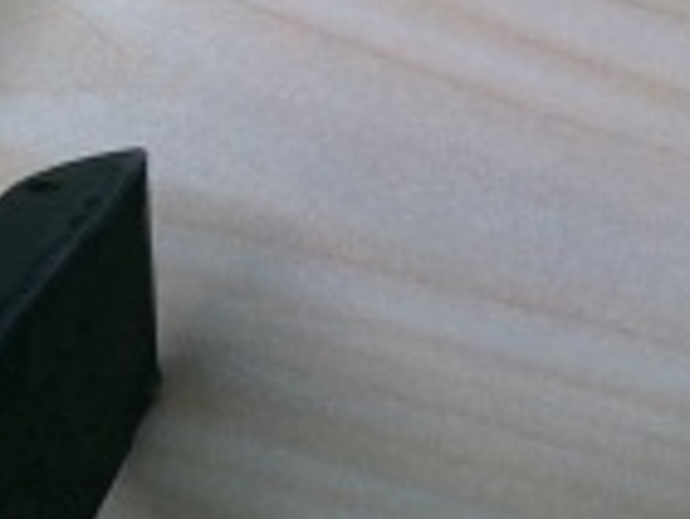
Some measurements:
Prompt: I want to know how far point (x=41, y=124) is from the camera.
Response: approximately 120 mm

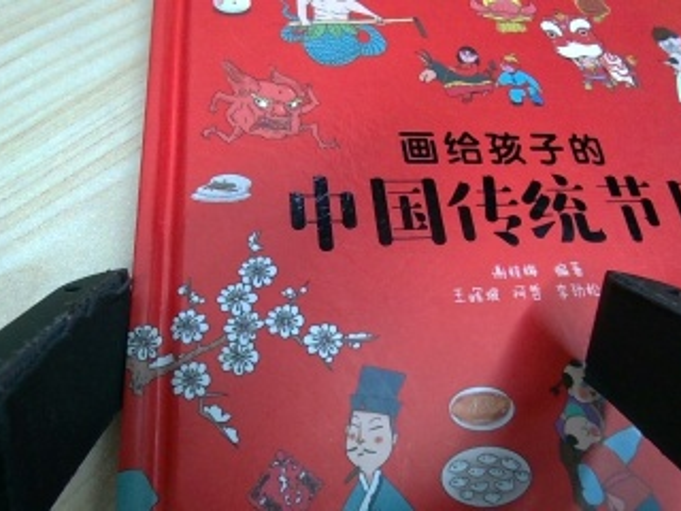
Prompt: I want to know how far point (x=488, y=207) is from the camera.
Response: approximately 102 mm

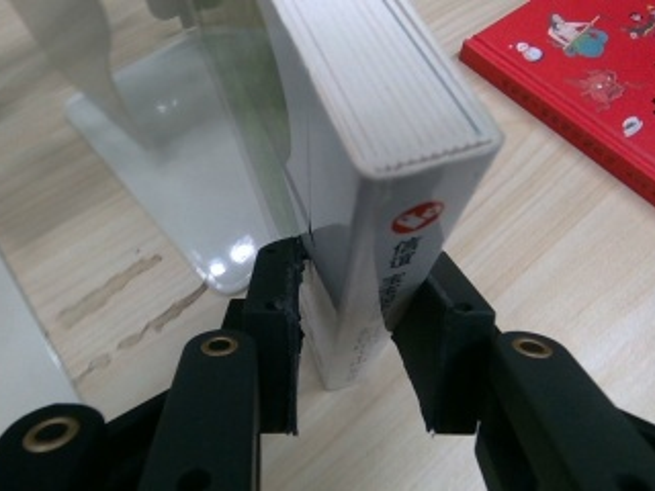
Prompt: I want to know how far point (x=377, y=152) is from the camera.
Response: approximately 49 mm

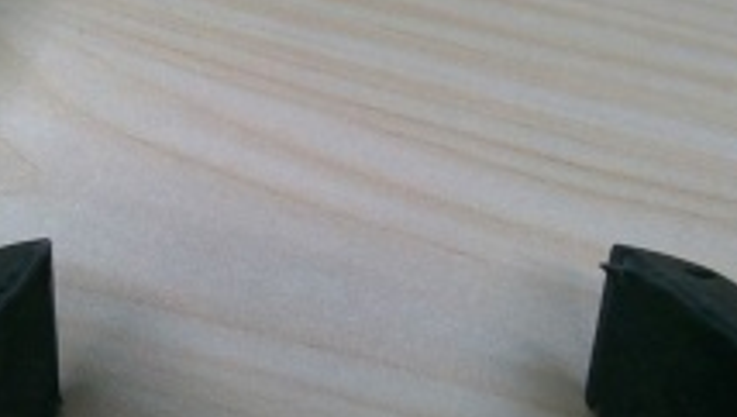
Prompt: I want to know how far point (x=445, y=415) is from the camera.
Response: approximately 104 mm

